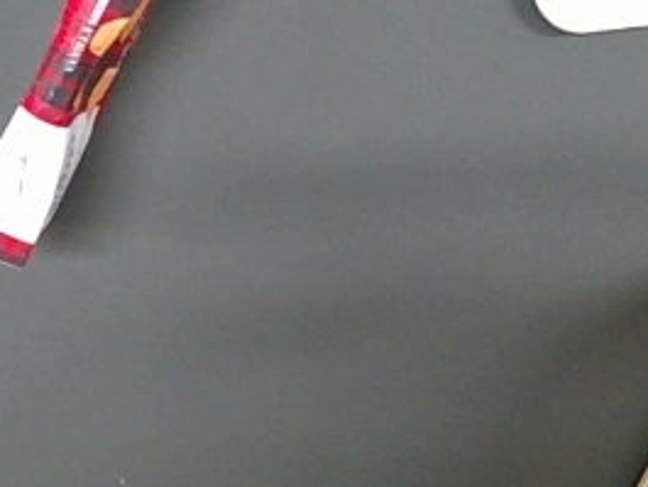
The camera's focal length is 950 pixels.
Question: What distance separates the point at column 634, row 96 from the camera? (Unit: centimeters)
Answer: 66.5 cm

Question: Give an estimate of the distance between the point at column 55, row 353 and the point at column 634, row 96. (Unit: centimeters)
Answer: 43.1 cm

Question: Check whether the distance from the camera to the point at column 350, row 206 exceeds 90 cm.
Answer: No

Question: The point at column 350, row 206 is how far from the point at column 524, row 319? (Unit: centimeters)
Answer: 15.5 cm

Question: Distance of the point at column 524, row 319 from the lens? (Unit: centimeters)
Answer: 70.6 cm

